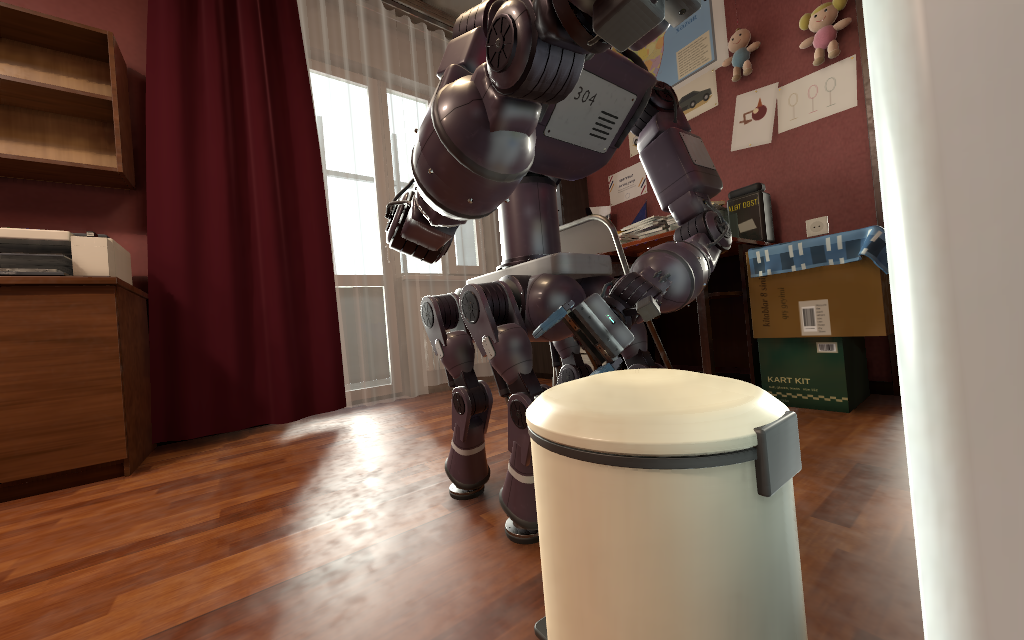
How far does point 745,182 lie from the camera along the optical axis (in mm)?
2035

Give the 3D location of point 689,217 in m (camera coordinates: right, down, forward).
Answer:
(0.406, -0.234, 0.841)

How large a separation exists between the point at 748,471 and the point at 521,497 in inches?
21.36

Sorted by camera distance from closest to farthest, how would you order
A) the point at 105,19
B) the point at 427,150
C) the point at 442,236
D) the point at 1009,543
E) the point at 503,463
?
the point at 1009,543, the point at 427,150, the point at 442,236, the point at 503,463, the point at 105,19

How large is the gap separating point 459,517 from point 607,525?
2.313 feet

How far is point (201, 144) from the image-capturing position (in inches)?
71.75

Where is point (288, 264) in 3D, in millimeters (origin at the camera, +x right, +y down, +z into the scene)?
(-1221, -303, 2009)

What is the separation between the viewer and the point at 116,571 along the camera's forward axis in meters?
0.78

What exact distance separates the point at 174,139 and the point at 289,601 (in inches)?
82.70

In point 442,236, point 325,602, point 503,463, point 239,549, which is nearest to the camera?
point 442,236

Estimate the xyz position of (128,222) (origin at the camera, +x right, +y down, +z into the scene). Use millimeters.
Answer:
(-1901, -483, 1824)

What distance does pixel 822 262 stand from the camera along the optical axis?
1.42 m

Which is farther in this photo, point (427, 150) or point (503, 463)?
point (503, 463)

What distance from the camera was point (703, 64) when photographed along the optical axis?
217.2 centimetres

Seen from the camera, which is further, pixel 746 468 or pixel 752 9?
pixel 752 9

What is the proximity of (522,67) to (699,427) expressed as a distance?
31.4 cm

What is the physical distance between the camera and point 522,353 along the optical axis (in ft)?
2.36

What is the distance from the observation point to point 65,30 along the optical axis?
1611 mm

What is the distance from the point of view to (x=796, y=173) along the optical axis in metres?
1.85

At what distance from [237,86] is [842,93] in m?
2.99

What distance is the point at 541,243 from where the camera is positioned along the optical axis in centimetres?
91.4

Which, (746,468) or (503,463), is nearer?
(746,468)

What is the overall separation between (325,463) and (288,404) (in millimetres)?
726
